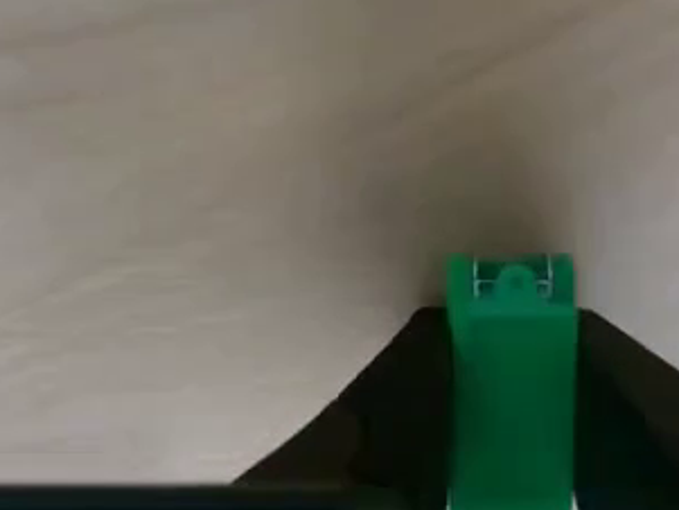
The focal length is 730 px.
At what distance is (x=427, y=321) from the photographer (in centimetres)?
9.9

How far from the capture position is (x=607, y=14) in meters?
0.089

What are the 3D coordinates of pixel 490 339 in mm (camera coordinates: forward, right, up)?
(93, 20, -11)

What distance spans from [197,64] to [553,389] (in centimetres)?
6.2

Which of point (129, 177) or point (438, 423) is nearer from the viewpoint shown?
point (438, 423)

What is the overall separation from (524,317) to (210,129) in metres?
0.048

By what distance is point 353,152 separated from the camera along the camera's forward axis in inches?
3.90

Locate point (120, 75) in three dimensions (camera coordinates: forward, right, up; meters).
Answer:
(0.096, -0.027, 0.023)

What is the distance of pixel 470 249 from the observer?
10.5 cm

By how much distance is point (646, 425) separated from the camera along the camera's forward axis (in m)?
0.067

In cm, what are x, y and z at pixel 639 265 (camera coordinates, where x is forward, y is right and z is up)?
(10.6, 4.5, -0.2)

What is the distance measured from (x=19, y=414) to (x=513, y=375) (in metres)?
0.078

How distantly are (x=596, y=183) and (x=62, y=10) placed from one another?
7.3 cm

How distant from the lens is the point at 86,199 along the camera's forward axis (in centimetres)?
10.4

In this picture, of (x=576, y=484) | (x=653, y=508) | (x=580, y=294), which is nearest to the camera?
(x=653, y=508)

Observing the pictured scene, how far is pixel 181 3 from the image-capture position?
9.1 cm

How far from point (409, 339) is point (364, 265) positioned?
0.019 meters

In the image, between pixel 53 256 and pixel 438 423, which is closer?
pixel 438 423

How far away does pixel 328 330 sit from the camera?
11.3 centimetres

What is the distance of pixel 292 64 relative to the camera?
3.70 inches

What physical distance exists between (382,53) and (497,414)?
0.161ft

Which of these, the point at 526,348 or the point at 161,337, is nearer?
the point at 526,348

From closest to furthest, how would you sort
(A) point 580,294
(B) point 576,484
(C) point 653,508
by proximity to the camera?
(C) point 653,508
(B) point 576,484
(A) point 580,294
